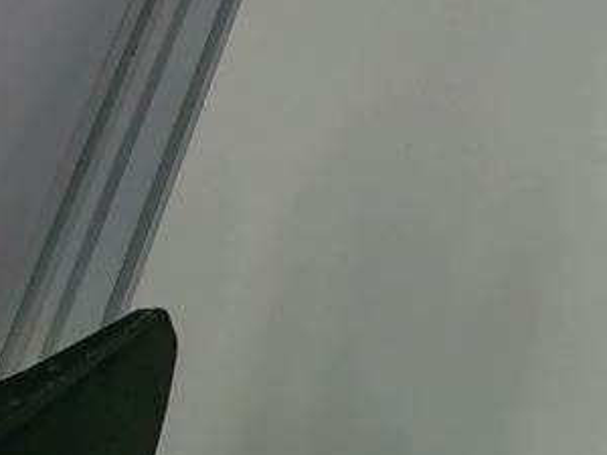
**Question:** How much distance separates the camera from the spot at pixel 245,300? Round it. Reply in plain English.
**Answer:** From the viewpoint of this photo, the spot at pixel 245,300 is 48 cm away.

**Question:** How much distance separates the camera from the spot at pixel 458,245? Round it. Reply in plain English.
**Answer:** From the viewpoint of this photo, the spot at pixel 458,245 is 47 cm away.

**Question:** How much distance separates the camera from the spot at pixel 395,193? Round it. Reply in plain English.
**Answer:** From the viewpoint of this photo, the spot at pixel 395,193 is 49 cm away.

**Question:** How much distance separates the camera from the spot at pixel 112,445? Round it. Reply in plain English.
**Answer:** From the viewpoint of this photo, the spot at pixel 112,445 is 12 cm away.

**Question:** How much distance separates the camera from the spot at pixel 391,170? Round it. Reply in plain English.
**Answer:** From the viewpoint of this photo, the spot at pixel 391,170 is 49 cm away.

